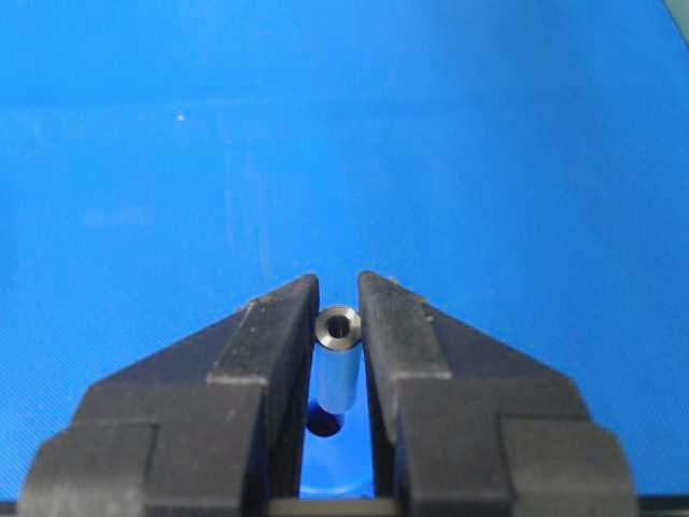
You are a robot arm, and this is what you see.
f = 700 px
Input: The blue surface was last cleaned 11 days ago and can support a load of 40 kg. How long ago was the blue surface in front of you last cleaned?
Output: The blue surface was last cleaned 11 days ago.
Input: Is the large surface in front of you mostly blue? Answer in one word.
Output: Yes
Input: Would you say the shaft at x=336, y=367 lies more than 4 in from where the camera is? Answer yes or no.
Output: Yes
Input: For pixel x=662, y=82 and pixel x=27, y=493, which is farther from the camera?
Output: Looks like pixel x=662, y=82.
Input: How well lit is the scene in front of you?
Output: Brightly and fairly evenly lit
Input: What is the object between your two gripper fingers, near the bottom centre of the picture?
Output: A small hollow metal tube
